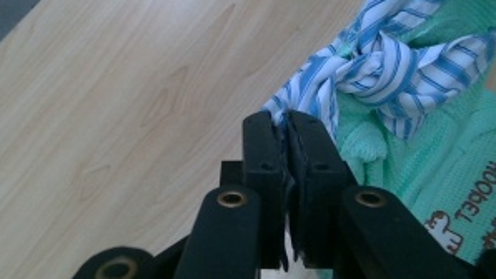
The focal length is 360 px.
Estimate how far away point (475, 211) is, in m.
0.213
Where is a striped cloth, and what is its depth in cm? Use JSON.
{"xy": [401, 78], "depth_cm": 10.4}
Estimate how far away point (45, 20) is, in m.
0.348
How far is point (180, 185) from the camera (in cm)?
25.6
